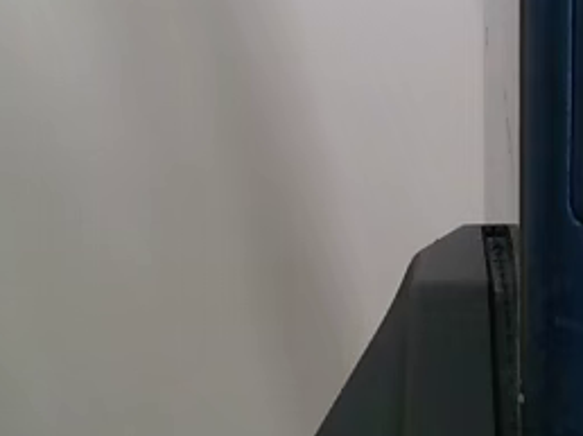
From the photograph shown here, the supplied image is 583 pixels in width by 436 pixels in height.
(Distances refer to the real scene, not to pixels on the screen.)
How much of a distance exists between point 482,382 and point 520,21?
0.092 feet

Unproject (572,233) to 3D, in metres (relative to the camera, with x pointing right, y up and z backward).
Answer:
(0.019, -0.001, -0.059)

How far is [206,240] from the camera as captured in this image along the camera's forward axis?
17.7cm

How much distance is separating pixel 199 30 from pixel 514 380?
14.3cm

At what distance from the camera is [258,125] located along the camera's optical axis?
19.4 cm

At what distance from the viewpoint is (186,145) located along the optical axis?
183mm

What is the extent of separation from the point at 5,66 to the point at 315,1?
0.079 meters

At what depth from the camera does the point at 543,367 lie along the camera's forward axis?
59mm

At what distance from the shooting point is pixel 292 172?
194 mm

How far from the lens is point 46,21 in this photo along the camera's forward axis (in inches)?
6.99

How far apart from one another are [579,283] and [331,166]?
0.143 metres

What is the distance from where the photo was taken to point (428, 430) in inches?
2.60

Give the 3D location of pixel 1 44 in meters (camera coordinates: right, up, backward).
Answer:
(-0.052, 0.032, -0.171)

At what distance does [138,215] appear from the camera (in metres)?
0.171

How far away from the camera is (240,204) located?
0.604 feet

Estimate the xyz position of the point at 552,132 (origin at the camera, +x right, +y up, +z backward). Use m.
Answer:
(0.018, 0.006, -0.059)
